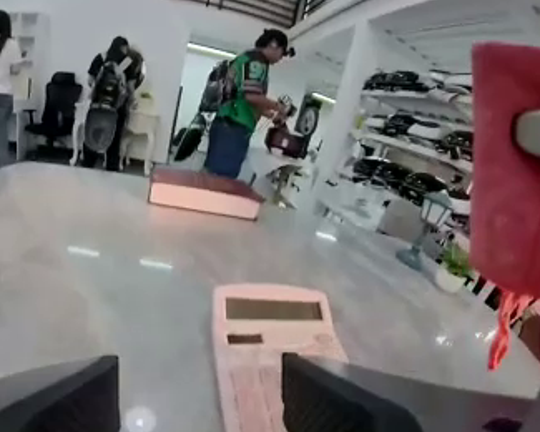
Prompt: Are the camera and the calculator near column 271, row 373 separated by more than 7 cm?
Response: yes

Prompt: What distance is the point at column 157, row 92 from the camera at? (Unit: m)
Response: 2.765 m

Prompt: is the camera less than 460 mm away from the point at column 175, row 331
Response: yes

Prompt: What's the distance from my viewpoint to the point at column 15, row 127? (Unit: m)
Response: 2.033 m

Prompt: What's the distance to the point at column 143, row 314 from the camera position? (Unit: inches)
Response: 7.4 in

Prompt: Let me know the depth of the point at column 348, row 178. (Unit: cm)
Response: 264.5 cm

